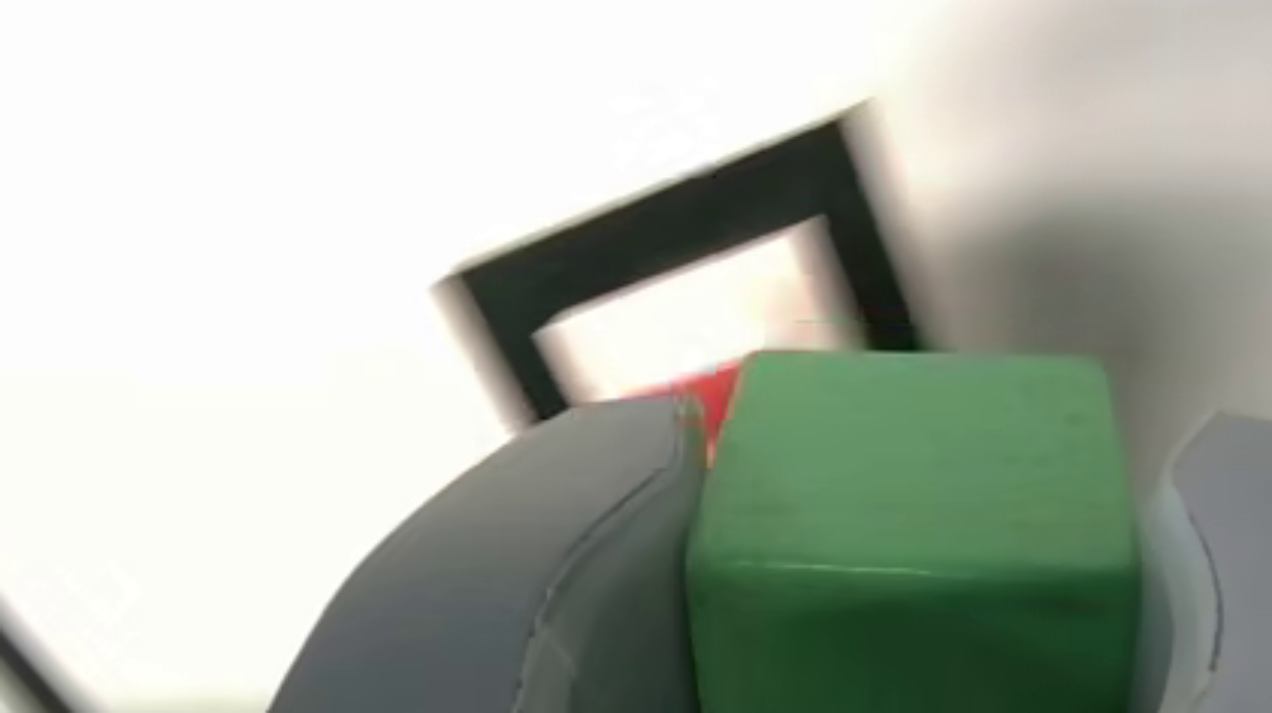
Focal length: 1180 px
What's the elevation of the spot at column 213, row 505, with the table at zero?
approximately 0.0 in

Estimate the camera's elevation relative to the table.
approximately 9.4 in

